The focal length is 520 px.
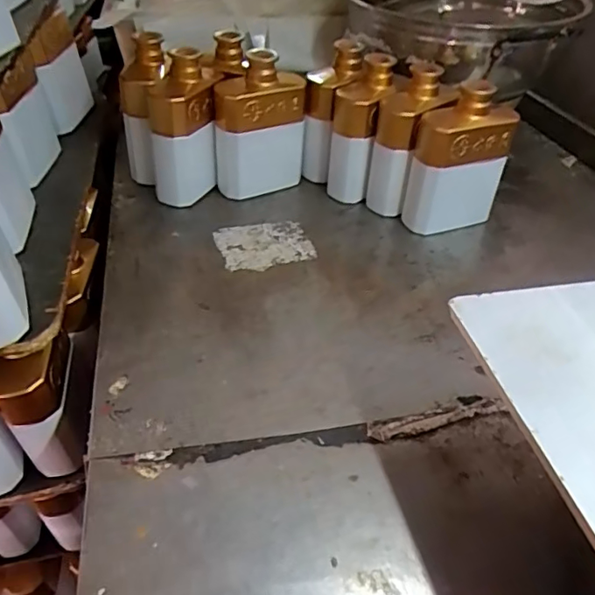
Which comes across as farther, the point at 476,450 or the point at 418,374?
the point at 418,374

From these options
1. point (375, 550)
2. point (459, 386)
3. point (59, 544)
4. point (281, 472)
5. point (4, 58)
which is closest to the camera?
point (375, 550)

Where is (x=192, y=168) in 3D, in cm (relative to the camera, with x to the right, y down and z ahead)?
(-13.6, -16.8, 68.1)

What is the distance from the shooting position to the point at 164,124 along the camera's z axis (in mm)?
655

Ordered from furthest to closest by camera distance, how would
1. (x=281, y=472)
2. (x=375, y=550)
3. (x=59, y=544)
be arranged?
(x=59, y=544), (x=281, y=472), (x=375, y=550)

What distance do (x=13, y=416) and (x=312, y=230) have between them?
369mm

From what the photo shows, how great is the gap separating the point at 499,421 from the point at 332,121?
0.41 meters

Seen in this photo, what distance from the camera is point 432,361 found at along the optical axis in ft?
1.56

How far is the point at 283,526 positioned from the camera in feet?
1.17

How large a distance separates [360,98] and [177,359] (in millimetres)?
364

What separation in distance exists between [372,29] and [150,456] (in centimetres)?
57.3

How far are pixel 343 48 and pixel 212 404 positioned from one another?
1.481ft

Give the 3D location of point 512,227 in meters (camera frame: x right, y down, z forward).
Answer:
(0.257, -0.084, 0.625)

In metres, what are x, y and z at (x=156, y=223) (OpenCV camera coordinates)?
(-0.170, -0.089, 0.630)

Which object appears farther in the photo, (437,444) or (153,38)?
(153,38)

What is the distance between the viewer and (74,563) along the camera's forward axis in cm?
68.2

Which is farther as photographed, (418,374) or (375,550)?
(418,374)

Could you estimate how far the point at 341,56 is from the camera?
0.63 m

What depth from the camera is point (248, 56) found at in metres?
0.62

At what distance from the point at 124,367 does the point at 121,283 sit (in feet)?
0.40

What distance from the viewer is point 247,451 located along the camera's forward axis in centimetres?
40.2

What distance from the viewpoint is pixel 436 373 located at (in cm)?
46.5

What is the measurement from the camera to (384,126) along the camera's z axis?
591 millimetres
